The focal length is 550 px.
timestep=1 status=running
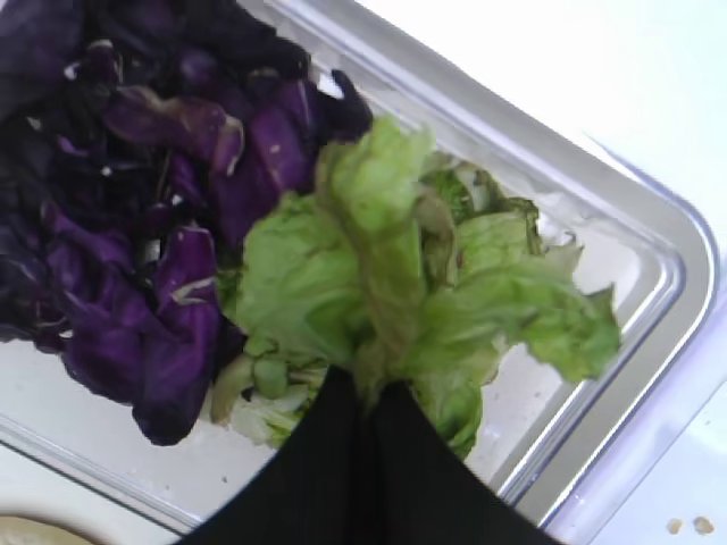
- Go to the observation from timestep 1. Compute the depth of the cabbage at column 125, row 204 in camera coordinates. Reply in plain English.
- The cabbage at column 125, row 204 lies at roughly 0.156 m from the camera.
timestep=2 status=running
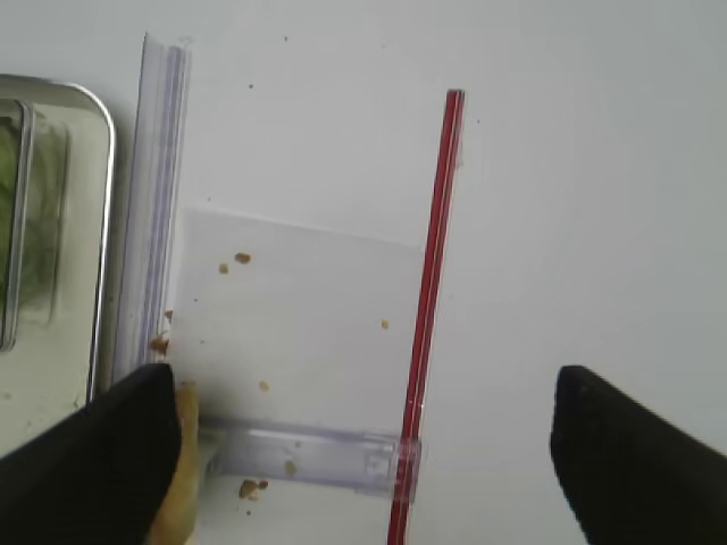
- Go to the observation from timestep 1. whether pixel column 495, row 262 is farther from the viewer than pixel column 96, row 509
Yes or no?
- No
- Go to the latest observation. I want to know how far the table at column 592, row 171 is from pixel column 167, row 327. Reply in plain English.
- Between the table at column 592, row 171 and pixel column 167, row 327, the distance is 0.271 m.
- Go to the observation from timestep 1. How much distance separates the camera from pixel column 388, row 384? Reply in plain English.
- Looking through the camera, pixel column 388, row 384 is about 0.105 m away.
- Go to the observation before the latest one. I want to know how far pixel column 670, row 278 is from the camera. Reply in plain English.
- The range from the camera to pixel column 670, row 278 is 0.184 m.
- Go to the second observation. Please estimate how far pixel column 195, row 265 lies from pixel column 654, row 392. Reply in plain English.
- A straight line from pixel column 195, row 265 to pixel column 654, row 392 would be 0.290 m long.
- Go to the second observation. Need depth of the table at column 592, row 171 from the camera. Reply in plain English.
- Measured from the camera, the table at column 592, row 171 is 0.333 m away.
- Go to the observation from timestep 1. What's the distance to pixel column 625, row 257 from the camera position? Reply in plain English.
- From the look of it, pixel column 625, row 257 is 0.187 m from the camera.
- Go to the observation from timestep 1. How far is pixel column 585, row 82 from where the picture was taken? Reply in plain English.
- Along the camera's viewing axis, pixel column 585, row 82 is 0.175 m out.
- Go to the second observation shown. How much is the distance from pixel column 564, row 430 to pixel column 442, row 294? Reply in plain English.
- The segment joining pixel column 564, row 430 and pixel column 442, row 294 has a length of 0.224 m.
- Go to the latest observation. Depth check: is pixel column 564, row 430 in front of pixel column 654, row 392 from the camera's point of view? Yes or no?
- Yes
